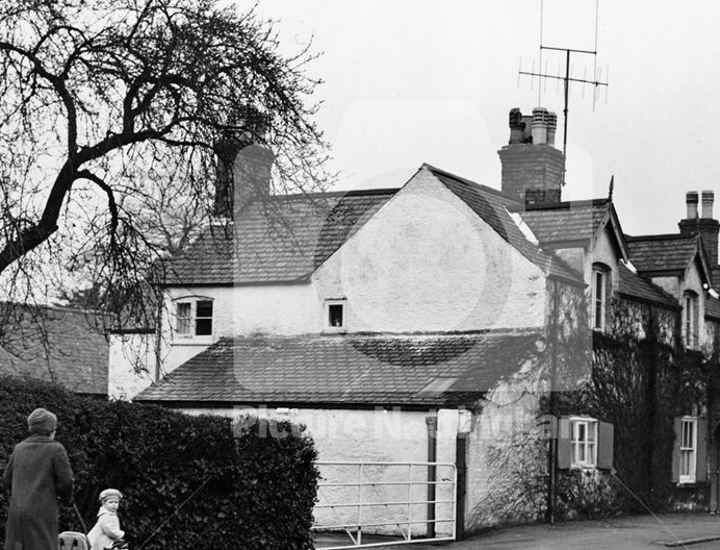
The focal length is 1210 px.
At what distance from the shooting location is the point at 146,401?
84.6 ft

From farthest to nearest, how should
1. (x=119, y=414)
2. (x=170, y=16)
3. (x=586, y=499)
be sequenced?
(x=586, y=499) > (x=170, y=16) > (x=119, y=414)

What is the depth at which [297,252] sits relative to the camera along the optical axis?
28686 millimetres

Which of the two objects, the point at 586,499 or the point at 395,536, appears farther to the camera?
the point at 586,499

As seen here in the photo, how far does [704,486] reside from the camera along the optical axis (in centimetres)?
3287

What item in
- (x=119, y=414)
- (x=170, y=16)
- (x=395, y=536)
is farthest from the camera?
(x=395, y=536)

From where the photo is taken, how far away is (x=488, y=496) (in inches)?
905

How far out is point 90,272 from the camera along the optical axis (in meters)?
20.2

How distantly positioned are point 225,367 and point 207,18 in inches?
418

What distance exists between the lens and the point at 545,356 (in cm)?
2484

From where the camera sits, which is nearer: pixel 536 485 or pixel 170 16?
pixel 170 16

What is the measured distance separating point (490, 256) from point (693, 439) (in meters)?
10.6

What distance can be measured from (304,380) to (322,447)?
1.91 m

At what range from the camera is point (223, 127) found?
1812 centimetres

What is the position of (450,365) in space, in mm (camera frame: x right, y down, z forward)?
(1794, 1794, 24087)

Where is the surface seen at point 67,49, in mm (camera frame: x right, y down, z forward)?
(-4291, -3304, 17968)

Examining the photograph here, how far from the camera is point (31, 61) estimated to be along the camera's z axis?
17675mm

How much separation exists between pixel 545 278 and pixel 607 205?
3135 millimetres

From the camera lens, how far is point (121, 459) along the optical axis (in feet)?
47.6

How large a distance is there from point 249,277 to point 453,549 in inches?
433

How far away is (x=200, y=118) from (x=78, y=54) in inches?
76.5

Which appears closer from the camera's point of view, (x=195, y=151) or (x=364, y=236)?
(x=195, y=151)

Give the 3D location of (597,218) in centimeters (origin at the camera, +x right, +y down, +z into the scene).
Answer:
(523, -125, 2647)
